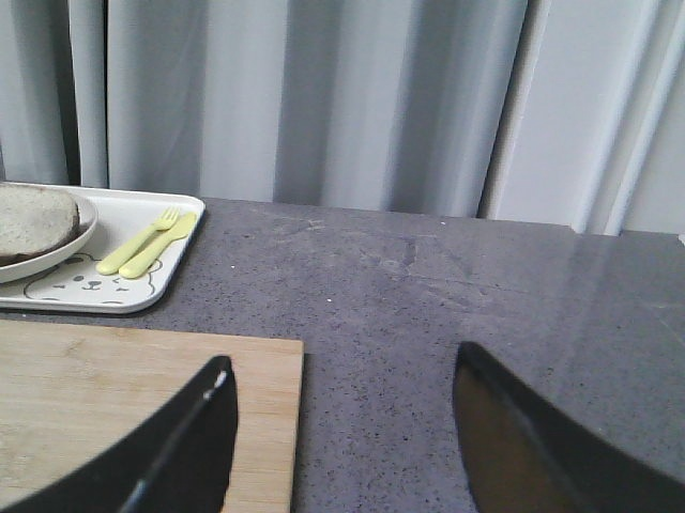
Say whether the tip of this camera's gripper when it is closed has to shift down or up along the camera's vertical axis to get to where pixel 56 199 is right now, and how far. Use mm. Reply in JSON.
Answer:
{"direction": "up", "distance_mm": 78}

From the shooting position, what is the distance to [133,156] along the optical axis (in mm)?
728

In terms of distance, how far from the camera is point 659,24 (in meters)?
0.637

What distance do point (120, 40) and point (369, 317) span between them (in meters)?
0.464

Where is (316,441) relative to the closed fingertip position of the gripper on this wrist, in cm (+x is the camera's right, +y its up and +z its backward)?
(-1.9, -10.4, -24.8)

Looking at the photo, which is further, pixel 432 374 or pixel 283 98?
pixel 283 98

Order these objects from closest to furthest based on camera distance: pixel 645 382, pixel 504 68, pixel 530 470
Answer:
pixel 530 470 < pixel 645 382 < pixel 504 68

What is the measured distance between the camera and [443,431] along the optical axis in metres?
0.386

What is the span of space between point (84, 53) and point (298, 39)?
26.6 centimetres

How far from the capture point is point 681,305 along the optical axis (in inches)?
23.21

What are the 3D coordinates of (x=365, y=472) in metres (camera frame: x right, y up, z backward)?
(0.017, -0.149, -0.346)

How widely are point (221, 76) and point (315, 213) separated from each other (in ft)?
0.723

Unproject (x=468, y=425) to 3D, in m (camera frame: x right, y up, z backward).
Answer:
(0.025, -0.035, -0.103)

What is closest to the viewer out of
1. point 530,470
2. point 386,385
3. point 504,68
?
point 530,470

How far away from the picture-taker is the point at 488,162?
0.751 meters

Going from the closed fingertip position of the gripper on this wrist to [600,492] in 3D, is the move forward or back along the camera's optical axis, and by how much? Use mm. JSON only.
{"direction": "back", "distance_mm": 55}

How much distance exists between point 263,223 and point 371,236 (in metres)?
0.141

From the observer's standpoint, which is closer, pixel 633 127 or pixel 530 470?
pixel 530 470

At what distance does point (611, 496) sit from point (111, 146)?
75.6 cm

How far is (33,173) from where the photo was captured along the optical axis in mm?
723

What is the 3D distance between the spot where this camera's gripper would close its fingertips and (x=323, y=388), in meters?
0.309

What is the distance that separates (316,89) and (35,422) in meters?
0.513

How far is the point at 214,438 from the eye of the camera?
3.62 inches

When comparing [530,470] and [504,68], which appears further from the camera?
[504,68]

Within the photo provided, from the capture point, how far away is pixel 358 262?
61.1cm

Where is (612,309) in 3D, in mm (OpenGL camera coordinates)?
(293, -70, -569)

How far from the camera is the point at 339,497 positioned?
328 millimetres
